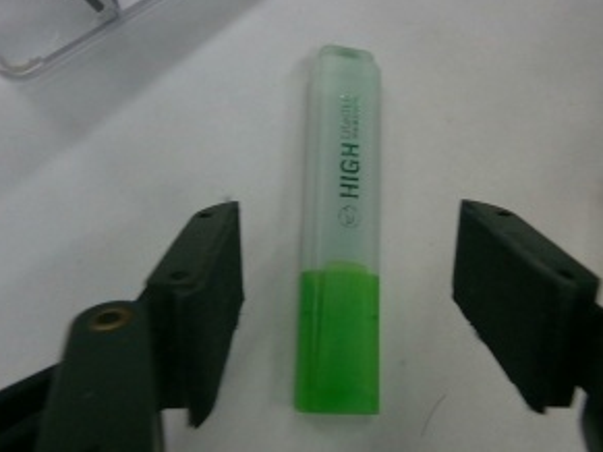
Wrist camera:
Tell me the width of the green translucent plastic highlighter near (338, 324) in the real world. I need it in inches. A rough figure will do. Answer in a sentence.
From the image, the width of the green translucent plastic highlighter near (338, 324) is estimated at 1 inch.
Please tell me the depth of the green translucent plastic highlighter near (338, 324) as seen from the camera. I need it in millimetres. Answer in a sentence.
From the viewpoint of this photo, the green translucent plastic highlighter near (338, 324) is 130 millimetres away.
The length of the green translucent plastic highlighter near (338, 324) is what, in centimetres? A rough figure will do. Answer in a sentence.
The maximum extent of the green translucent plastic highlighter near (338, 324) is roughly 12 centimetres.
